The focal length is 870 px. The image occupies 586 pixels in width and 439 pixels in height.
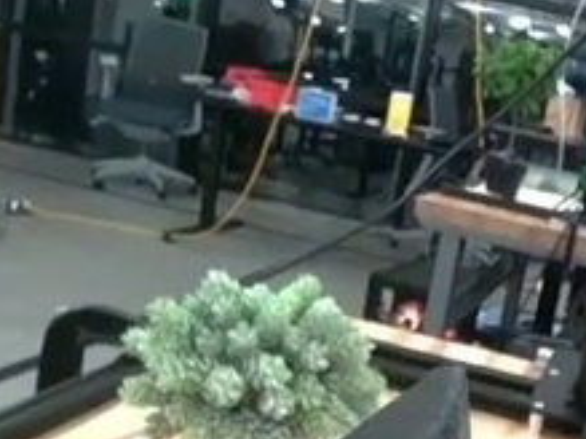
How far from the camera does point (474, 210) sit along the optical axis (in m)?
2.10

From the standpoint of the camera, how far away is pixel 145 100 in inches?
195.89

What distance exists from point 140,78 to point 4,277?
1553mm

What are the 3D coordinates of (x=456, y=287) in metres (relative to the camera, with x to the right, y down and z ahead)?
(0.426, 0.178, 2.242)

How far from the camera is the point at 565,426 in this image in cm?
73.3

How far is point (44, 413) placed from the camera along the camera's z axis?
642 millimetres

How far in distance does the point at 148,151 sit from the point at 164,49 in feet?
1.80

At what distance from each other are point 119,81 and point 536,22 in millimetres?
2237

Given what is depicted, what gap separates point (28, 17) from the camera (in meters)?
5.22

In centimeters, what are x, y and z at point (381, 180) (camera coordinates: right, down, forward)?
(46.8, -20.1, 454.3)

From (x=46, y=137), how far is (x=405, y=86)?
205.6 cm

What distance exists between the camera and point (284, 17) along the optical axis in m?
4.78

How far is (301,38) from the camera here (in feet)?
15.59

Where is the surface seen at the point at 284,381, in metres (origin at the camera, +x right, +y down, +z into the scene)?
(-0.002, 0.093, 0.509)

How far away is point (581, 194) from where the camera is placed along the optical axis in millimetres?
2211

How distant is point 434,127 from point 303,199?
1.00 metres

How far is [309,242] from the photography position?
4591 millimetres

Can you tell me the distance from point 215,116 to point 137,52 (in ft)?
2.09
